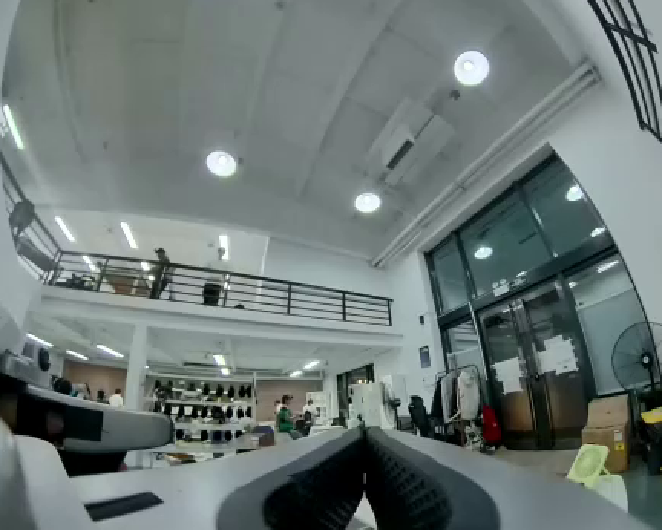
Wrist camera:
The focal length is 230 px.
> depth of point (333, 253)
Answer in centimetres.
~664.9cm
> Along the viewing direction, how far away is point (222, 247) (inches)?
~264.9in
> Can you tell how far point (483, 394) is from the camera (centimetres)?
~316.8cm
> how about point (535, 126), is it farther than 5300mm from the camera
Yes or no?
No
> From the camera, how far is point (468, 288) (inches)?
~171.0in
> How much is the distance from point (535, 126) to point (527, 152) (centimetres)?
~49.6cm
